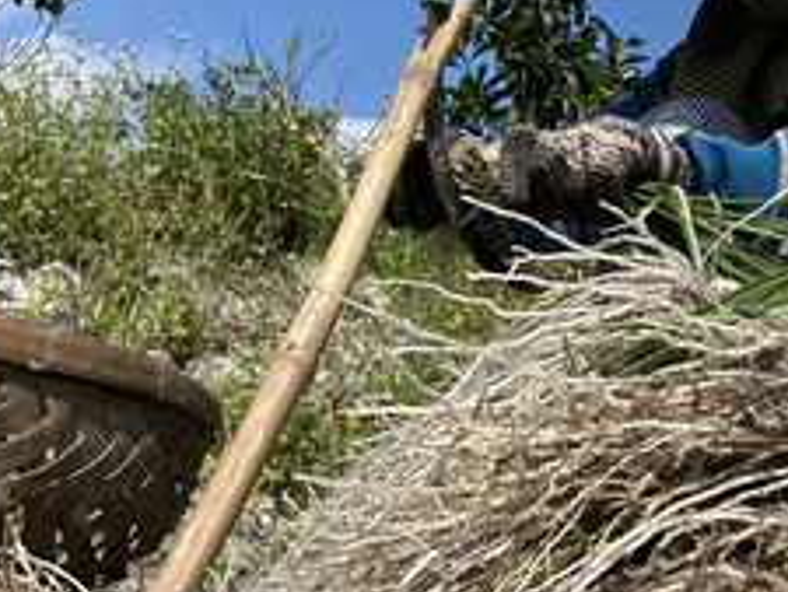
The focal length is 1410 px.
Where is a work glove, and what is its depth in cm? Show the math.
Location: (590, 166)
Edges: (499, 176), (691, 155)
Span in the image = √((691 - 499)² + (176 - 155)²) = 193 px
Actual span ≈ 14.0 cm
Distance from the camera = focal length · actual span / span in the image = 1410 · 14.0 / 193 = 102.3 cm
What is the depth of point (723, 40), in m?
1.501
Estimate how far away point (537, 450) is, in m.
0.733
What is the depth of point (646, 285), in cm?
77.9
